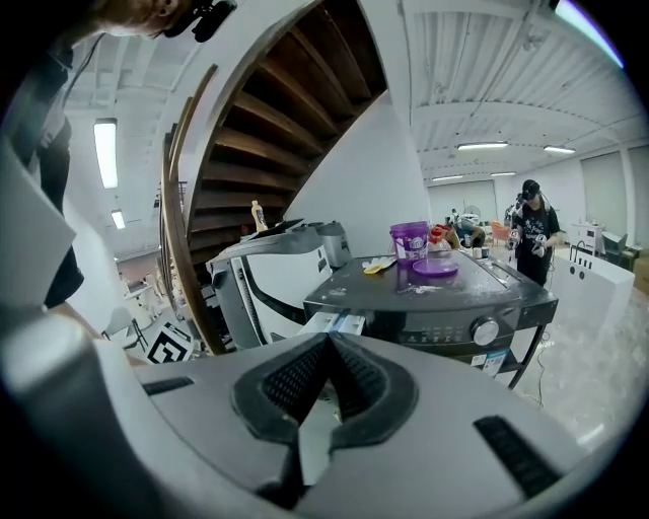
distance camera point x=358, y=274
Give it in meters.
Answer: 0.62
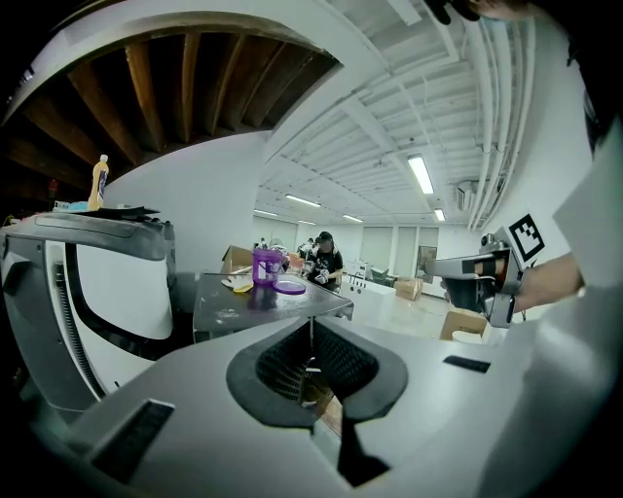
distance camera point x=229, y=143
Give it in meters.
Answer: 1.35
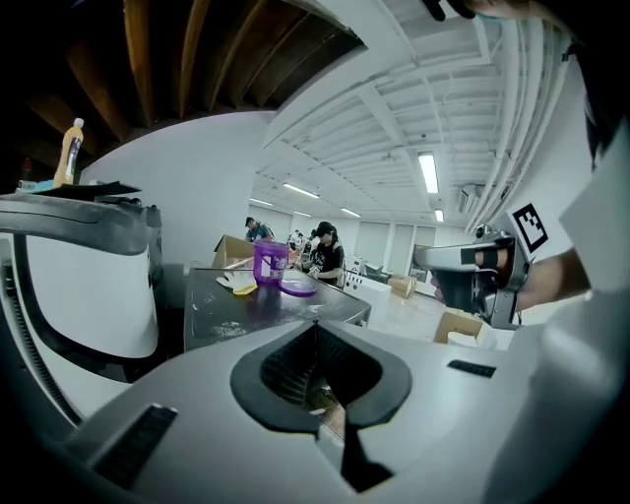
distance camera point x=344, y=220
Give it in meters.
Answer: 5.49
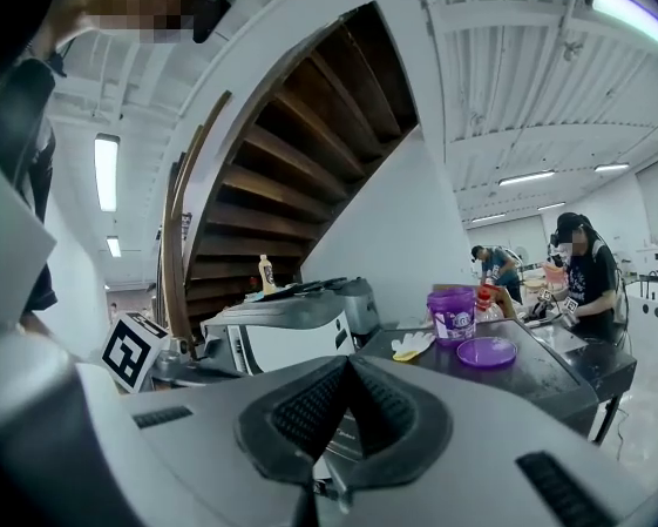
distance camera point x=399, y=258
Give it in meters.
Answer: 1.58
